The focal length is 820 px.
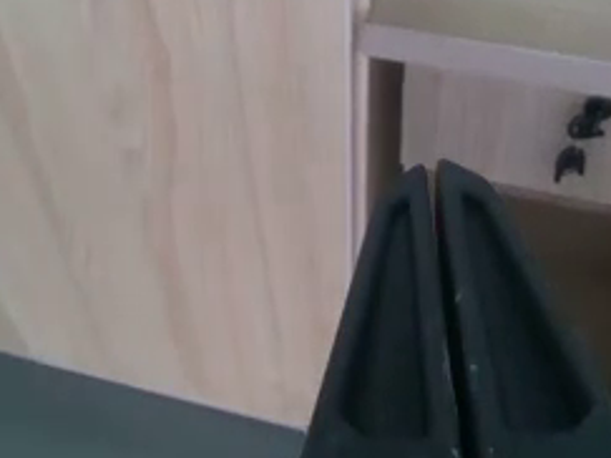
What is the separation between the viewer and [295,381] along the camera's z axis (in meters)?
0.939

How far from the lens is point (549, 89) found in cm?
55.9

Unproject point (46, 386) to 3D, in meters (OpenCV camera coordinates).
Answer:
(-0.361, 0.223, 1.179)

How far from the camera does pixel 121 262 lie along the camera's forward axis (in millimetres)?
848

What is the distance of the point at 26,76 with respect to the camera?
0.678 m

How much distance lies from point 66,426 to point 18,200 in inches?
17.29

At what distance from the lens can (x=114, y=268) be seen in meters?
0.861

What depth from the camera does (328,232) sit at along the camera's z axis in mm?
721

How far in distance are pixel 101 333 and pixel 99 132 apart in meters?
0.353

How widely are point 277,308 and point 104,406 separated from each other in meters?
0.438

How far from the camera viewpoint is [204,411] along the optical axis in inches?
44.91

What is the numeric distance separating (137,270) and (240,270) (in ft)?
0.395

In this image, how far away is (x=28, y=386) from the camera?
1.181 meters

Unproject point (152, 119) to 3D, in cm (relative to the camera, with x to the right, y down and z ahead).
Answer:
(-12.2, -8.7, 67.3)

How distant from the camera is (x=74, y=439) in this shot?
3.701ft

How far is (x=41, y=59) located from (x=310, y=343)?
1.287 feet

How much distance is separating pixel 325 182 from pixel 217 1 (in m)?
0.178

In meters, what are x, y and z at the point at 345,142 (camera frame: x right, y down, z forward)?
(0.032, -0.066, 0.633)
